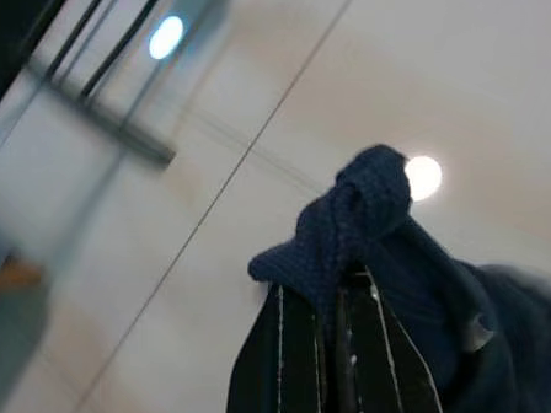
Q1. Point (217, 178) — depth?
A1. Close to 94.9 cm.

Q2. Give the depth of point (287, 380) relative to the camera.
A2. Looks like 7.0 cm.

Q3. Going by depth from the camera, is point (169, 155) the nearer one relative to point (290, 295)?
A3. No

Q4. What depth does the camera see point (356, 12) at?
A4. It's about 92.4 cm away.

Q5. What distance separates point (304, 348) from the camera?
A5. Estimated at 7.5 cm.

Q6. So how far away from us is point (119, 143) in this picture?
A6. Looks like 106.1 cm.

Q7. Can you estimate how far point (119, 143) is from point (304, 348)?
A7. About 105.2 cm, straight-line.

